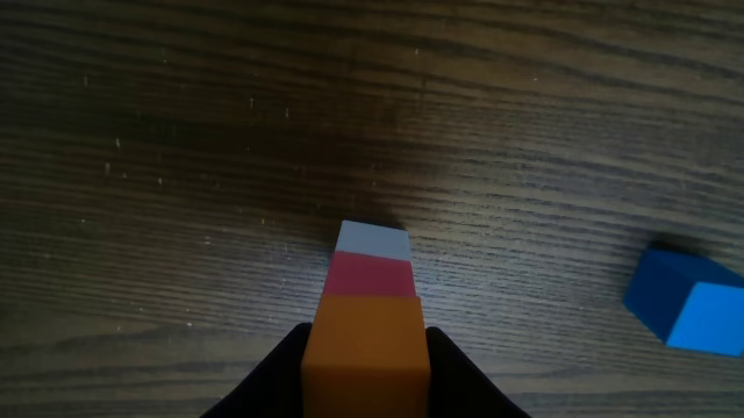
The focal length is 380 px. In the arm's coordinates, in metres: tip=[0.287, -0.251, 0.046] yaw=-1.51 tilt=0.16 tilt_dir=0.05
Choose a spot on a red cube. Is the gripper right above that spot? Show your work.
Red cube: pixel (371, 275)
Where the gripper would land: (365, 348)
Offset right in the picture: about 0.001 m
Offset up in the picture: about 0.011 m
Picture right, in the arm's axes = (cos(yaw), sin(yaw)) = (cos(-1.51), sin(-1.51)) = (0.061, -0.998)
Picture up, in the arm's axes = (-sin(yaw), cos(yaw)) = (0.998, 0.061)
Move = offset right * picture right + offset up * picture up = 0.001 * (0.061, -0.998) + 0.011 * (0.998, 0.061) = (0.011, 0.000) m
New position = tip + move = (0.287, -0.251) + (0.011, 0.000) = (0.298, -0.251) m
Length of the move = sqrt(0.011^2 + 0.000^2) = 0.011 m
Lined up (within 0.02 m)? 0.011 < 0.02, so yes
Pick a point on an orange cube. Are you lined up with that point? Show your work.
Orange cube: pixel (364, 362)
Where the gripper would land: (365, 348)
Offset right in the picture: about 0.000 m
Offset up in the picture: about 0.010 m (measured in the arm's xy plane; from this camera angle, the point appears below the landing spot)
Picture right, in the arm's axes = (cos(yaw), sin(yaw)) = (cos(-1.51), sin(-1.51)) = (0.061, -0.998)
Picture up, in the arm's axes = (-sin(yaw), cos(yaw)) = (0.998, 0.061)
Move = offset right * picture right + offset up * picture up = 0.000 * (0.061, -0.998) + 0.010 * (0.998, 0.061) = (0.010, 0.001) m
New position = tip + move = (0.287, -0.251) + (0.010, 0.001) = (0.297, -0.250) m
Length of the move = sqrt(0.010^2 + 0.001^2) = 0.010 m
Lined up (within 0.02 m)? 0.010 < 0.02, so yes
